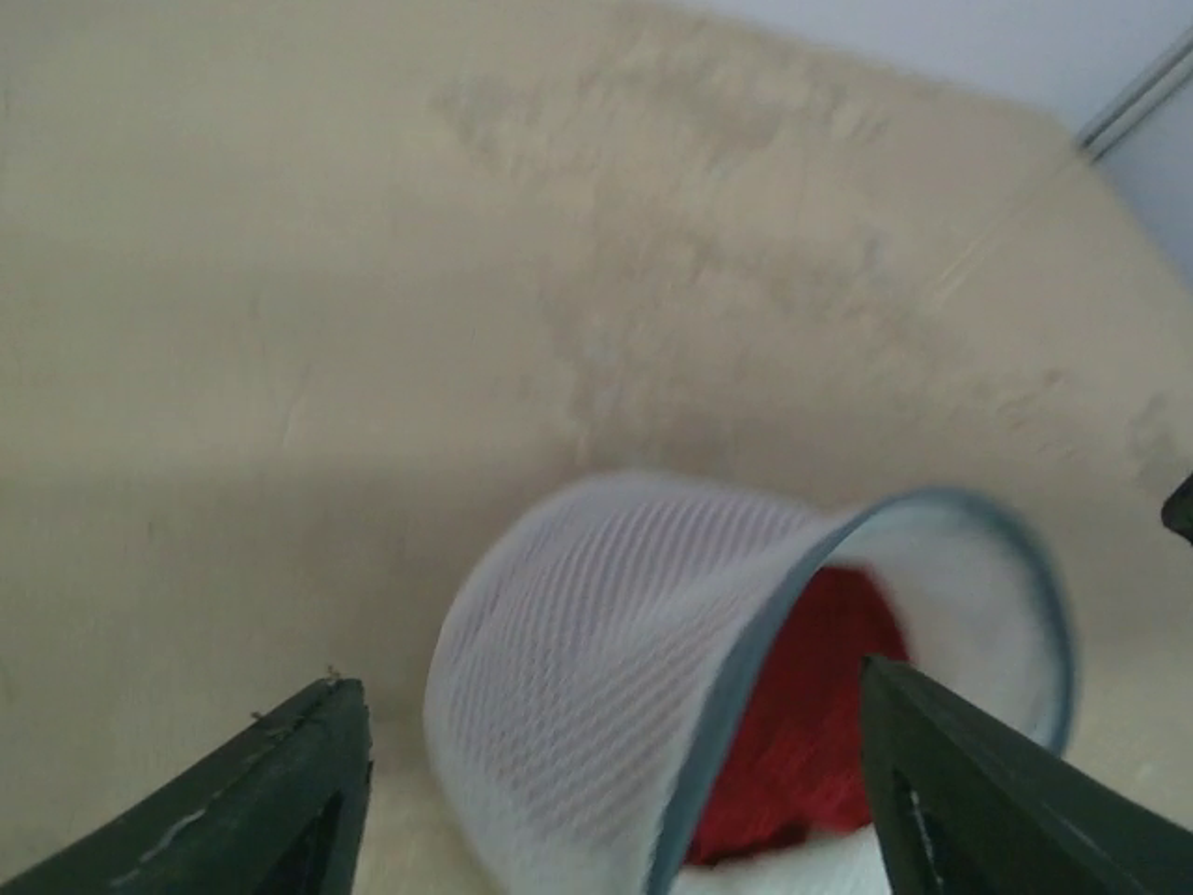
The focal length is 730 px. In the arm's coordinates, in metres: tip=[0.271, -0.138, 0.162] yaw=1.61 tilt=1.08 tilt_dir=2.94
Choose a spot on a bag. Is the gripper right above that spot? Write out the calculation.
Bag: pixel (597, 711)
Going straight down, the gripper lands at: (404, 830)
Offset right in the picture ≈ 0.022 m
Offset up in the picture ≈ 0.015 m
Picture right, in the arm's axes = (cos(yaw), sin(yaw)) = (cos(1.61), sin(1.61)) = (-0.039, 0.999)
Picture up, in the arm's axes = (-sin(yaw), cos(yaw)) = (-0.999, -0.039)
Move = offset right × picture right + offset up × picture up = 0.022 × (-0.039, 0.999) + 0.015 × (-0.999, -0.039) = (-0.016, 0.021) m
Target = tip + move = (0.271, -0.138) + (-0.016, 0.021) = (0.255, -0.117) m
Length of the move = √((-0.016)² + 0.021²) = 0.026 m
Lined up (within 0.02 m)? 0.026 ≥ 0.02, so no
